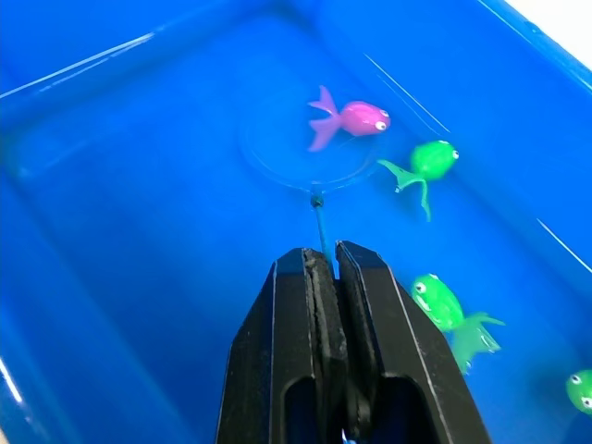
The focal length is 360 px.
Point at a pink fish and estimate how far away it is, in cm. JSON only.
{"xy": [356, 117], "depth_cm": 17.0}
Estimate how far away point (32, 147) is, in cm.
15.1
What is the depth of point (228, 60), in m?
0.184
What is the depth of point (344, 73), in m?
0.192
